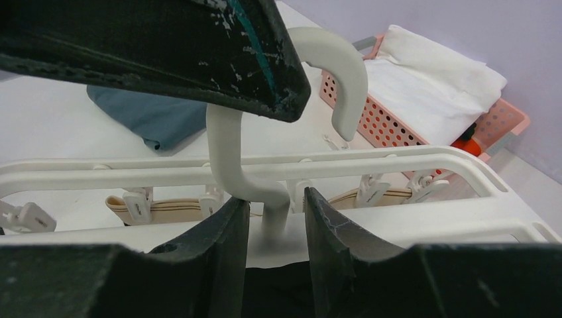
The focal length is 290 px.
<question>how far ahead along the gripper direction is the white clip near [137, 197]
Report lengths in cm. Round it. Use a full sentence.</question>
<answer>The approach depth from the fingertips to the white clip near [137, 197] is about 3 cm.</answer>
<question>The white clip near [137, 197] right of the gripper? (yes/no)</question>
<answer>No</answer>
